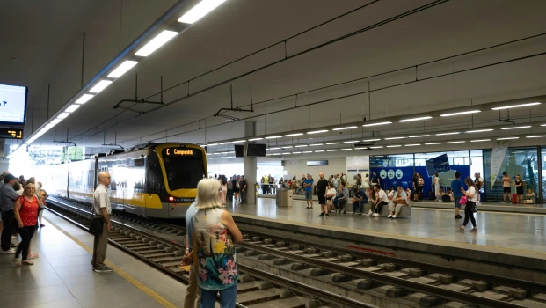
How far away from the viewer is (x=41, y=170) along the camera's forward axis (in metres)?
48.4

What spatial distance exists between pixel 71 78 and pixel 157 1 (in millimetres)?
8150

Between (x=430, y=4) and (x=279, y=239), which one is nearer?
(x=430, y=4)

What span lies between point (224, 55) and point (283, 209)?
11.0m

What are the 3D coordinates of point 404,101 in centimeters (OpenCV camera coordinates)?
(594, -237, 1828)

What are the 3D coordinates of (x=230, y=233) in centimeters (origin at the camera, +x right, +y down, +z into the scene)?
(-40, 75, 373)

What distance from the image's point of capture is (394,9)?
8.53 m

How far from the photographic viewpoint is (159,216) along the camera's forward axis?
521 inches

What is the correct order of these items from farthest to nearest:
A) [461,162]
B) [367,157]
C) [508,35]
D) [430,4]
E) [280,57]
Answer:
[367,157] > [461,162] > [280,57] > [508,35] > [430,4]

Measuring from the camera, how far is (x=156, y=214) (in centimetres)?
1332

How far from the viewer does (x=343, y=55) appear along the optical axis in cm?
1160

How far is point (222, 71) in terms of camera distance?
43.2 ft

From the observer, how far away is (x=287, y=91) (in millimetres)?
16104

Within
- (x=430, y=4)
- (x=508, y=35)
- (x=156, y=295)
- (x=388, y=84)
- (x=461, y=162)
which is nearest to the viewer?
(x=156, y=295)

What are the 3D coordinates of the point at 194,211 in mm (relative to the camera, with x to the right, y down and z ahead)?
(-776, 571, 3891)

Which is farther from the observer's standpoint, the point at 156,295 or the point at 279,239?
the point at 279,239

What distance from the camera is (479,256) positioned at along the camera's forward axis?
8603 mm

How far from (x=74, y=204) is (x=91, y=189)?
841 centimetres

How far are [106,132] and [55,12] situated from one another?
73.2 feet

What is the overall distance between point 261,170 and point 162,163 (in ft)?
136

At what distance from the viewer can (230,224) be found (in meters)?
3.71

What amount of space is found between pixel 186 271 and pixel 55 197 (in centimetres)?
3551

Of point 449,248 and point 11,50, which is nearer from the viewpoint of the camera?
point 449,248
